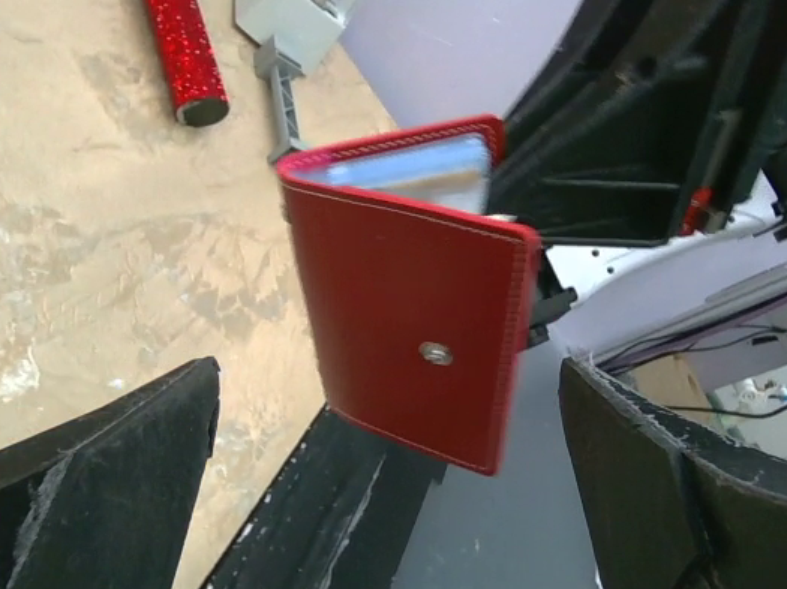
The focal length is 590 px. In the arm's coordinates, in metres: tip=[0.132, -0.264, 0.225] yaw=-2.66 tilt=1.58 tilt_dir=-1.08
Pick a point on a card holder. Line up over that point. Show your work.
Card holder: pixel (420, 288)
Spot straight below the gripper: (37, 552)
Offset right in the picture ≈ 0.005 m
Offset up in the picture ≈ 0.028 m
Picture right, in the arm's axes = (cos(yaw), sin(yaw)) = (cos(-2.66), sin(-2.66)) = (-0.886, -0.463)
Picture up, in the arm's axes = (-sin(yaw), cos(yaw)) = (0.463, -0.886)
Move = offset right × picture right + offset up × picture up = 0.005 × (-0.886, -0.463) + 0.028 × (0.463, -0.886) = (0.009, -0.027) m
New position = tip + move = (0.132, -0.264) + (0.009, -0.027) = (0.141, -0.291) m
Length of the move = √(0.009² + (-0.027)²) = 0.028 m
Lined up already (within 0.02 m)? 0.028 ≥ 0.02, so no
